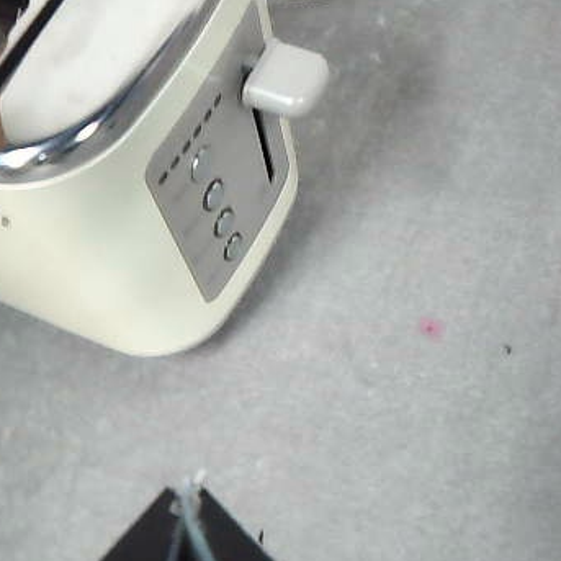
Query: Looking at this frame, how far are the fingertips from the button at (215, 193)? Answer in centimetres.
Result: 19.8cm
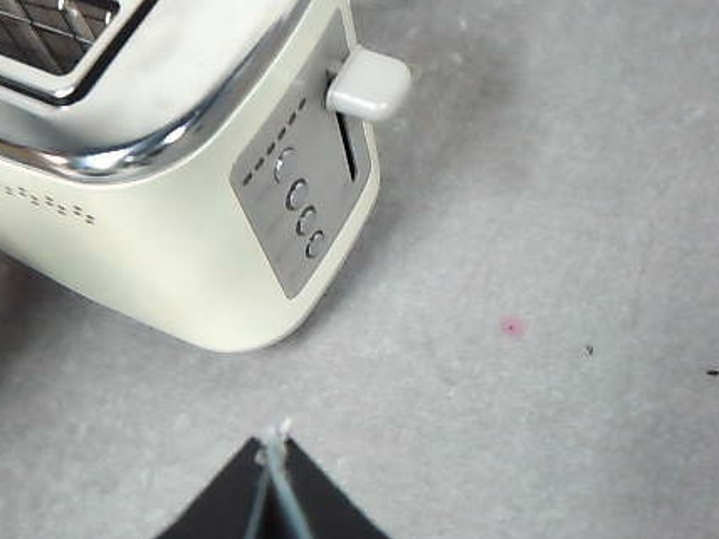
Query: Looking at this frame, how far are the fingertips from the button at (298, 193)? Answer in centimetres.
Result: 19.8cm
